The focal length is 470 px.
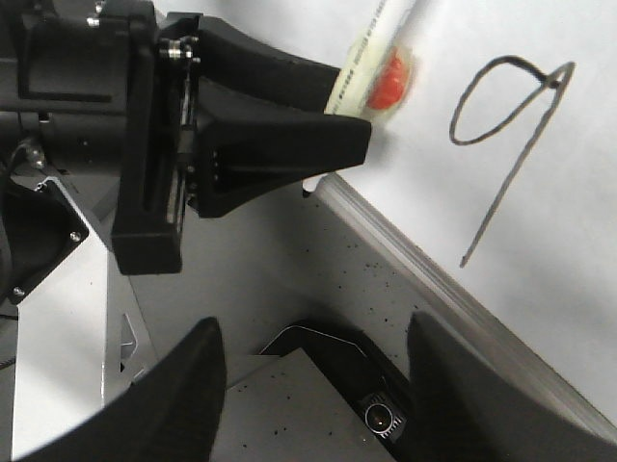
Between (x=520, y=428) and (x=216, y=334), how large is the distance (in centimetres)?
6.2

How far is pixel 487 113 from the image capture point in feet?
0.609

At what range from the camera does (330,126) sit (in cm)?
18.8

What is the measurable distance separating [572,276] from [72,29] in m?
0.206

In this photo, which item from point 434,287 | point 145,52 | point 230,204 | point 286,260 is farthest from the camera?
point 286,260

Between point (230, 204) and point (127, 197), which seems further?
point (230, 204)

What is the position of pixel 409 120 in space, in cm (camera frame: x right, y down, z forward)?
(4.4, -4.5, 21.3)

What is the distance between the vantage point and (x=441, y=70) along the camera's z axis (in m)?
0.193

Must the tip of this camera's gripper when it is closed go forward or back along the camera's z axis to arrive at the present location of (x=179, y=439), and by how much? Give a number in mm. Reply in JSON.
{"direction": "back", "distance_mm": 39}

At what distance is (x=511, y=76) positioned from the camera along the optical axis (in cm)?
17.4

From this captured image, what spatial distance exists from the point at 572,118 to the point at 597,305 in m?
0.073

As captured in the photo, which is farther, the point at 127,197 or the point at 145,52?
the point at 145,52

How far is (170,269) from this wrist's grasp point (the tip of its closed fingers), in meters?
0.064

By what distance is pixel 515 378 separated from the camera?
0.216 meters

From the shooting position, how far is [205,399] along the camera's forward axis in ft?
0.309

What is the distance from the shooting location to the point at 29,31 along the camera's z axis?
16.4 centimetres

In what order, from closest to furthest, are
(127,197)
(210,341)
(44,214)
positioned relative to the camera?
(210,341), (127,197), (44,214)

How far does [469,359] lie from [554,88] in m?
0.119

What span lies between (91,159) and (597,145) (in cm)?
18.1

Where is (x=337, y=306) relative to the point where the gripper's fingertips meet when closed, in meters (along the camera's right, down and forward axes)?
(0.052, 0.144, 0.849)

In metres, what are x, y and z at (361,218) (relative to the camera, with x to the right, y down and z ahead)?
(0.026, -0.001, 0.256)

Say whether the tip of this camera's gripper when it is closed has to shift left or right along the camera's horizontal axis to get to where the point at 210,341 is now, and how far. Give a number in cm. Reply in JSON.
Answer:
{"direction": "left", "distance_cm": 2.2}

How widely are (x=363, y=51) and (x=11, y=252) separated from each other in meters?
0.337

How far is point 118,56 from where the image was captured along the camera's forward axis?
0.538 feet

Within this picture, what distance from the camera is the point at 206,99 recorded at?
0.553 feet

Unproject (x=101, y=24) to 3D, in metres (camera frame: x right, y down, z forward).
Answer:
(-0.073, -0.069, 0.166)

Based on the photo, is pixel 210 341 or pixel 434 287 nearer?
pixel 210 341
